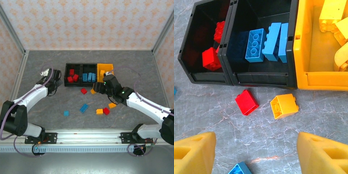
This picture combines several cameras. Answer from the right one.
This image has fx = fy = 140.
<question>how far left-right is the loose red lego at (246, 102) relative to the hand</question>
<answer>Approximately 19 mm to the left.</answer>
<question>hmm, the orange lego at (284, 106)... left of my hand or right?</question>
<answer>That's right.</answer>
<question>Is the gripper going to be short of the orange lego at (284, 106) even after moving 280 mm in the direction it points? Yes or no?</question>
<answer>No</answer>
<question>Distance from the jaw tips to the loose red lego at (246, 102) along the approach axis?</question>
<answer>Something like 158 mm.</answer>
